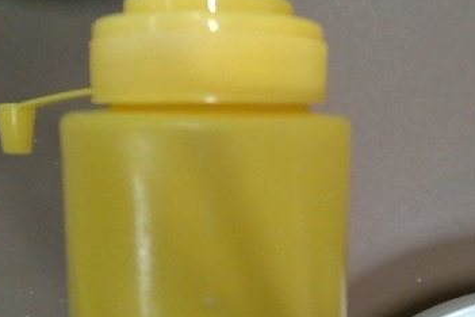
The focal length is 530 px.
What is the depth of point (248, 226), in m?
0.077
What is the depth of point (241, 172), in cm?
7.5
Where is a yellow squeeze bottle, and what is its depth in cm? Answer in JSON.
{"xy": [206, 294], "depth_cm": 7.6}
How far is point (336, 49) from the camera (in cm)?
21.1
